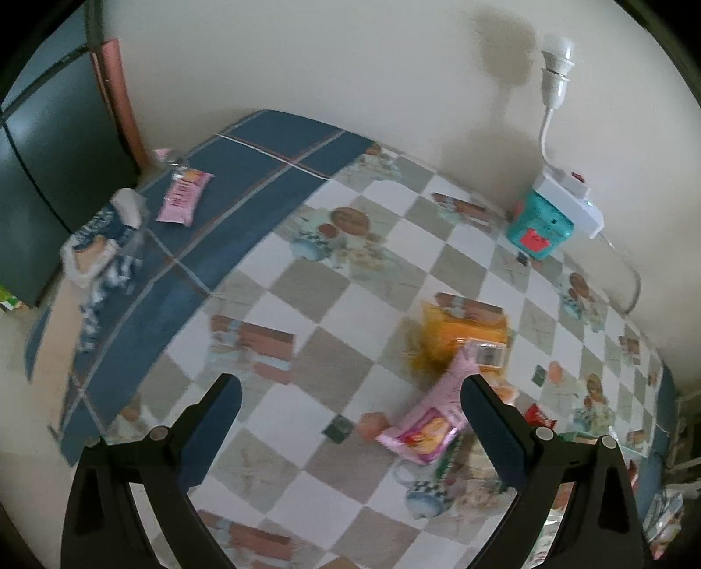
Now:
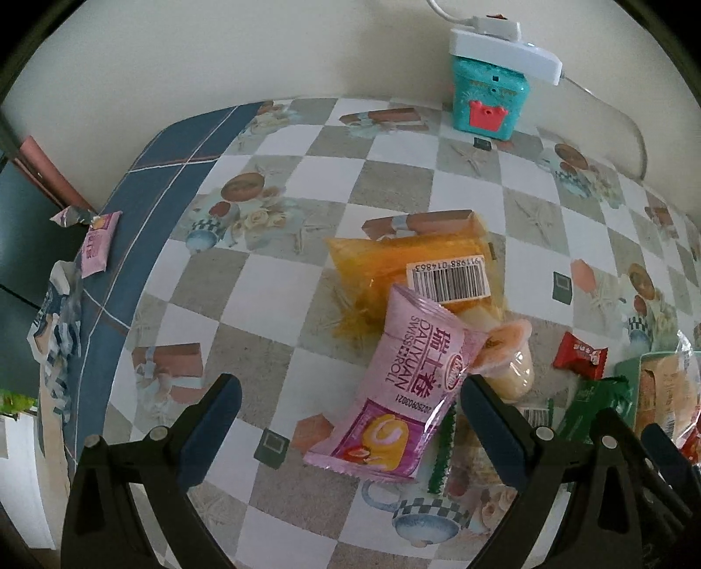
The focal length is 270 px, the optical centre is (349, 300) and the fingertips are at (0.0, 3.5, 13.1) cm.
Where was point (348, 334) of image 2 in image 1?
[411, 365]
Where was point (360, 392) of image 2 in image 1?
[425, 401]
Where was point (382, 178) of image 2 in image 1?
[453, 263]
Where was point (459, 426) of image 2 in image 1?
[464, 437]
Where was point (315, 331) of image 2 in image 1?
[391, 356]
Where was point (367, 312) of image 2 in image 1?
[431, 355]
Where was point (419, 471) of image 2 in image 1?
[435, 461]
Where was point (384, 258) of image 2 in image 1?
[458, 329]
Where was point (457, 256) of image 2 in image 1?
[494, 341]
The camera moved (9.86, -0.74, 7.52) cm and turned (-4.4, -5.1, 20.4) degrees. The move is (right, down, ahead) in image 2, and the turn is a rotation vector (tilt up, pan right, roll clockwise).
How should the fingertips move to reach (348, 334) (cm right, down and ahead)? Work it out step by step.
In image 1: (411, 365)
Lens distortion: small
Without the rotation = (411, 365) rotated by (4.4, 5.1, -20.4) degrees = (451, 315)
Parallax in x = 451 − 348 = 103 px
Pixels from centre = 451 − 349 = 102 px
Depth = (focal length × move right − pixels from centre × move ahead) / parallax = (270 × 9.86 − 102 × 7.52) / 103 = (2662.2 − 767.04) / 103 = 1895.16 / 103 = 18.4 cm
Right of the camera = (x − centre x) × depth / focal length = (348 − 349) × 18.4 / 270 = -0.1 cm
Down from the camera = (y − centre y) × depth / focal length = (334 − 300) × 18.4 / 270 = 2.3 cm
From the fingertips = (right, down, depth) − fingertips = (-0.1, 2.3, 18.4) − (0.0, 3.5, 13.1) = (-0.1, -1.2, 5.3) cm
Between the fingers? no
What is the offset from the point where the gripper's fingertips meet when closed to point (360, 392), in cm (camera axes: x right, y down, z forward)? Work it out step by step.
In image 1: (425, 401)
Lens distortion: too large to triangulate
Estimated depth ≈ 12.9 cm
Right of the camera ≈ 0.5 cm
Down from the camera ≈ 4.6 cm
From the fingertips = (right, down, depth) − fingertips = (0.5, 4.6, 12.9) − (0.0, 3.5, 13.1) = (0.5, 1.1, -0.2) cm
Between the fingers? maybe
